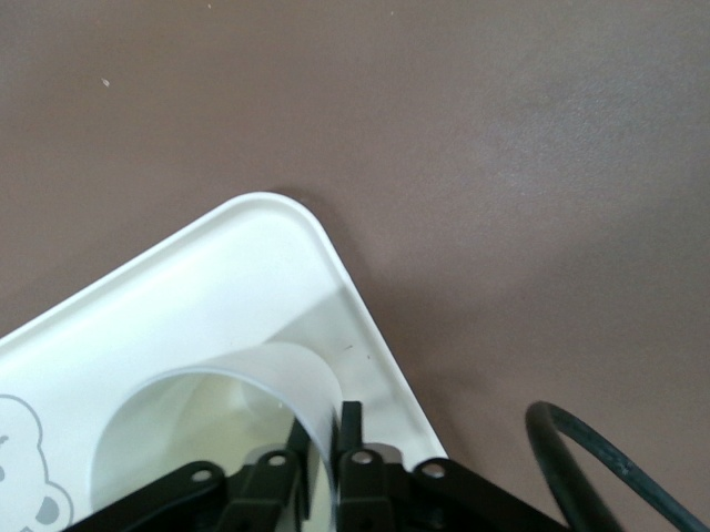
The depth of the surface at x=683, y=198 is 18.6 cm.
The estimated depth of the surface at x=169, y=96 from the camera is 21.1 cm.
From the viewpoint of this photo, the cup @ x=222, y=387 is 19.7 cm away.
The 3D distance between the surface at x=508, y=454 and the cup @ x=222, y=387 comes to 13.7 cm.
Relative to the camera, the surface at x=188, y=346 sits at a depth of 20.6 cm.
The camera is separated from the surface at x=19, y=113 by 22.0 cm.
Relative to the camera, the surface at x=604, y=143 sits at a depth of 18.9 cm.
The surface at x=508, y=454 has a depth from the camera of 20.0 cm.
